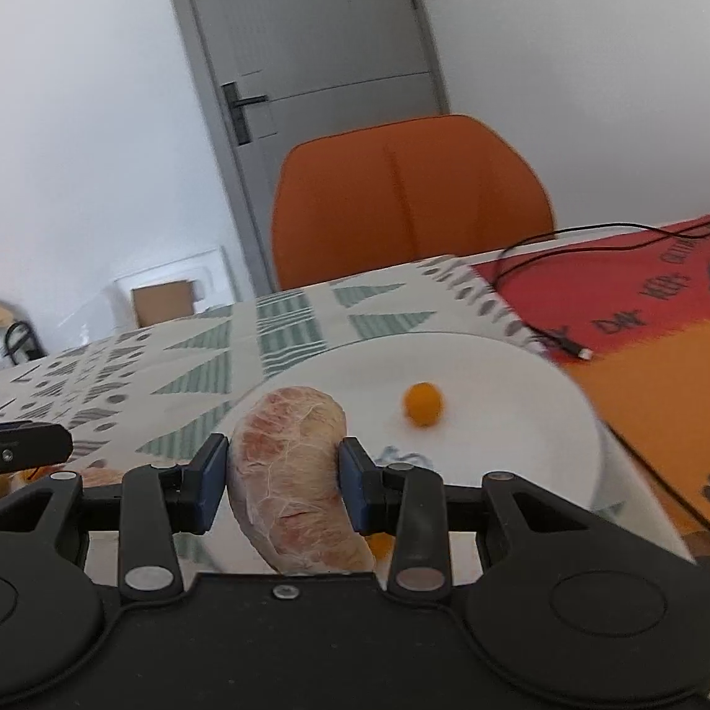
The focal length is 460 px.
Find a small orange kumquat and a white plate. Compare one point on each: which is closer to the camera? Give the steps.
Small orange kumquat: at (422, 404), depth ≈ 25.8 cm
White plate: at (521, 421), depth ≈ 22.4 cm
Comparison: 22.4 < 25.8
Answer: white plate
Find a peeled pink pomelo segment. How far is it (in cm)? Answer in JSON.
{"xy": [295, 483], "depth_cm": 11.5}
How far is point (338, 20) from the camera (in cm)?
137.3
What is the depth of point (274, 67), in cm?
144.8
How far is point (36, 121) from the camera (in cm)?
147.8
